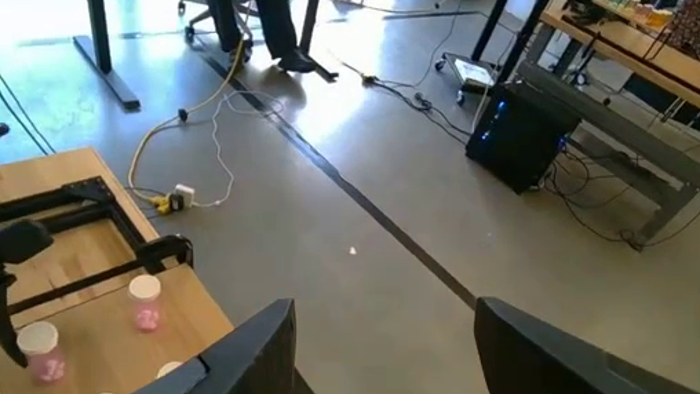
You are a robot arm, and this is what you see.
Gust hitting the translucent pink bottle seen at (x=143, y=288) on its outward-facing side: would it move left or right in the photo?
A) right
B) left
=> A
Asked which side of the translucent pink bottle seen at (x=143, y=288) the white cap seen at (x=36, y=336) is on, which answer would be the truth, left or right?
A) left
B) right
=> A
